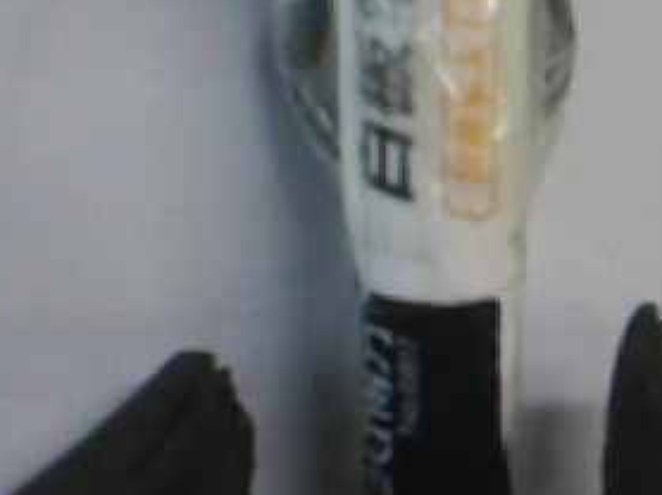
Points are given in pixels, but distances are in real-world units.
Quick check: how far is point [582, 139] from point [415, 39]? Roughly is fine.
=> 36 mm
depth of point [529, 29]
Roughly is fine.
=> 100 mm
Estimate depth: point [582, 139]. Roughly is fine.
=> 126 mm
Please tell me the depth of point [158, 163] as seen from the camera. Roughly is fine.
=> 125 mm
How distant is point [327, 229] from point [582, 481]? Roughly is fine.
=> 44 mm
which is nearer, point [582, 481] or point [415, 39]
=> Point [415, 39]
